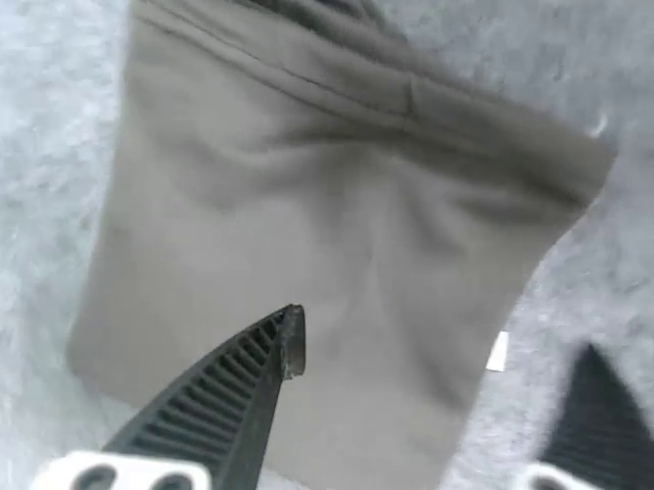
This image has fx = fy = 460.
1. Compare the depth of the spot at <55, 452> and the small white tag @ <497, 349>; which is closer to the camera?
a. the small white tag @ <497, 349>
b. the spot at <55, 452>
a.
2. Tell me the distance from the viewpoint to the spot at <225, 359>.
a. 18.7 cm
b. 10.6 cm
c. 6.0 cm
b.
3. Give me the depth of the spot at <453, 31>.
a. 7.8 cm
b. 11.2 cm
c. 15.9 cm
c.
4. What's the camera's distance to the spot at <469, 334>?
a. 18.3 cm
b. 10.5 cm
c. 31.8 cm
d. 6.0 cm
a.
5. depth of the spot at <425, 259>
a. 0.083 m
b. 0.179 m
b.
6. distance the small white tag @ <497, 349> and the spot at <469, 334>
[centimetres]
1.2 cm
